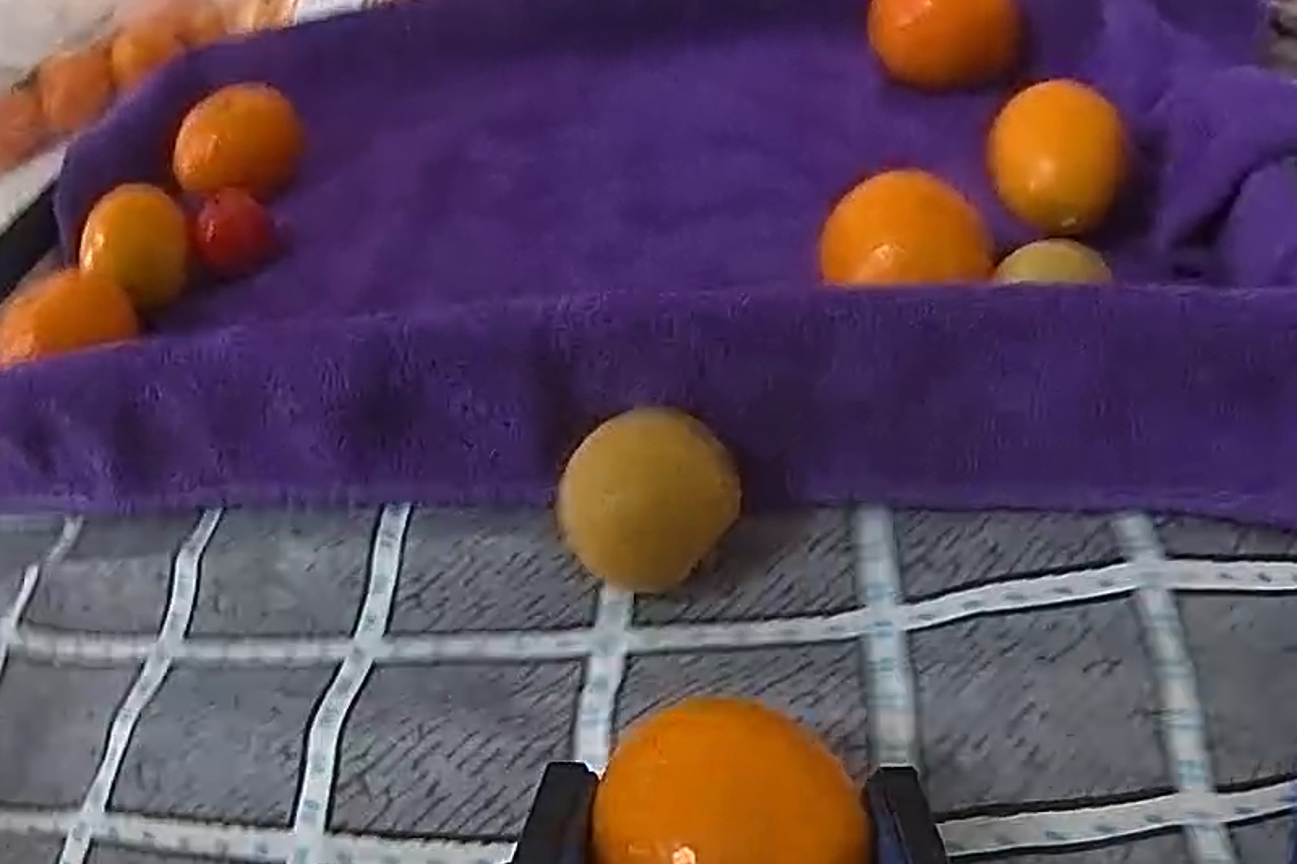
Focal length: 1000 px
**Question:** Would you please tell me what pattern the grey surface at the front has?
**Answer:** It has a grid of pale, dark-edged lines with small dark dashes between them.

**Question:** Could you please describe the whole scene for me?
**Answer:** Several round, fruit-like items in orange, dull yellow and red rest on and around a raised-edged area covered with purple cloth. In front of it is a grey surface with pale crossing lines, where a dull yellow item sits against the purple edge. At the bottom, an orange item is between two dark gripper fingers, and more orange items are blurred in the top left corner.

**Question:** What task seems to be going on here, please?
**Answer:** A gripper seems to be picking up or moving round, fruit-like items near a purple-lined area.

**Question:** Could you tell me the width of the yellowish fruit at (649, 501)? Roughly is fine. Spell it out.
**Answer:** Three centimetres

